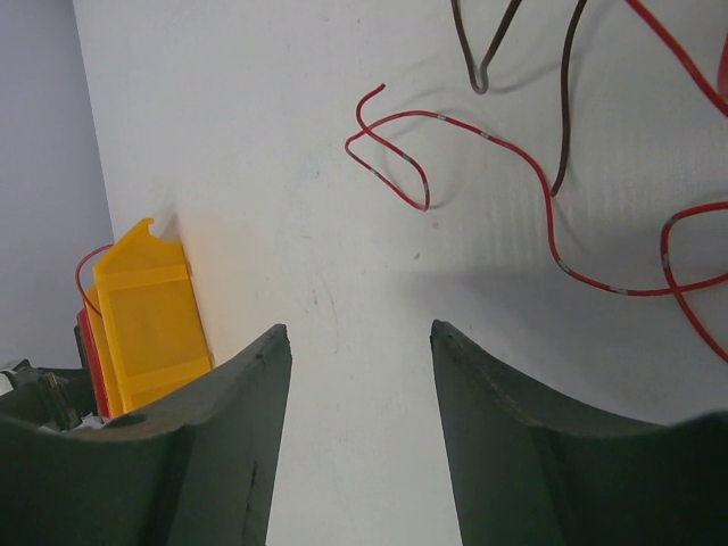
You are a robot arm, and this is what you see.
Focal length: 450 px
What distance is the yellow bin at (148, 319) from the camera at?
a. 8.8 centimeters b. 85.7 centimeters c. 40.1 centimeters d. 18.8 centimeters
c
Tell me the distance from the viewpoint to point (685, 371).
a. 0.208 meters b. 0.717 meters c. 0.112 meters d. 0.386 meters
c
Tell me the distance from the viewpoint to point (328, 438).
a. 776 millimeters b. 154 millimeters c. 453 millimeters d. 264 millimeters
d
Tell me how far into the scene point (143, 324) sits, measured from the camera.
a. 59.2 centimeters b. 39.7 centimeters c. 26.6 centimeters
b
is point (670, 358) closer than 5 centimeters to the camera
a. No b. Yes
a
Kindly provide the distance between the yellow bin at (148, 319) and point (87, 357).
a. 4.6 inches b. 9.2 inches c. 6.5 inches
b
